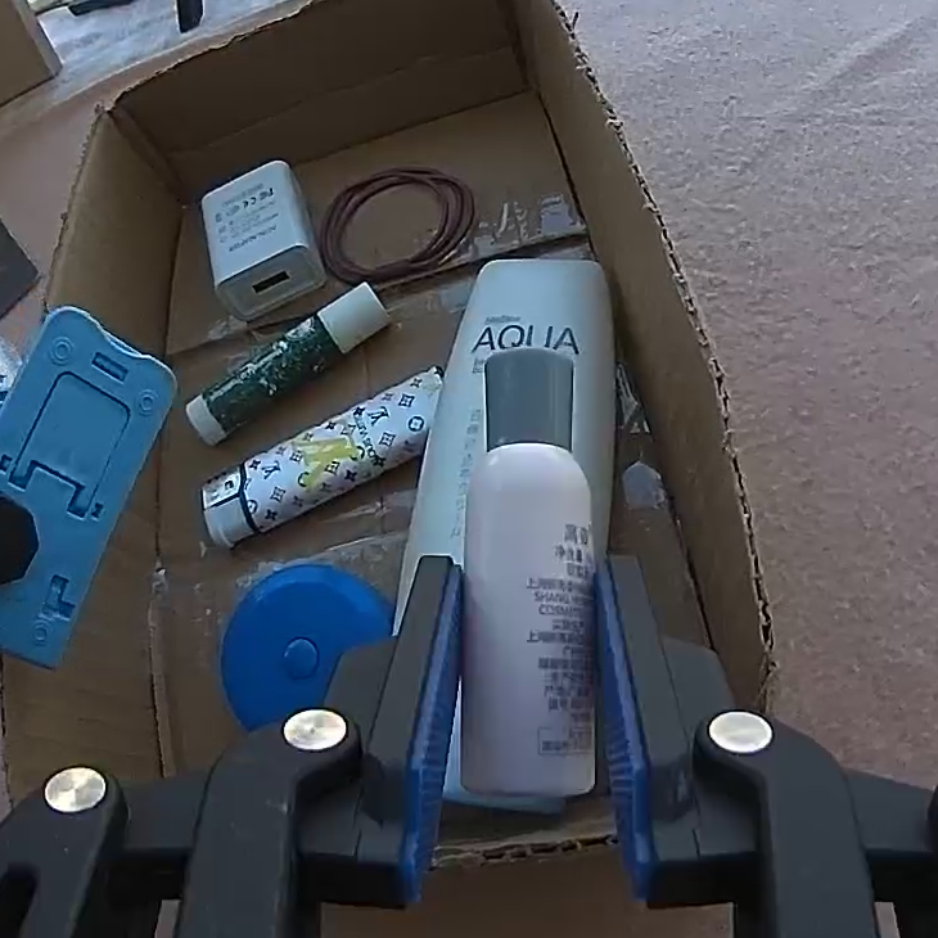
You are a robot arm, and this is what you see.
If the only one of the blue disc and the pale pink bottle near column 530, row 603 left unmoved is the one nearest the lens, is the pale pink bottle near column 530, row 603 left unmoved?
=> Yes
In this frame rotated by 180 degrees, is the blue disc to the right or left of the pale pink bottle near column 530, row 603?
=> Right
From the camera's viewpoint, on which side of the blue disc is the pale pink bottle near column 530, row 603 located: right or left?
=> Right
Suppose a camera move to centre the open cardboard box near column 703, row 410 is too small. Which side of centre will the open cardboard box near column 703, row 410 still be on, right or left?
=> Right
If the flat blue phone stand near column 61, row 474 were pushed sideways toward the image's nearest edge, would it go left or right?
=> Left
